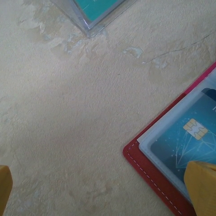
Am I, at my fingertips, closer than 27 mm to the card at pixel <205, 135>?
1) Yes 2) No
2
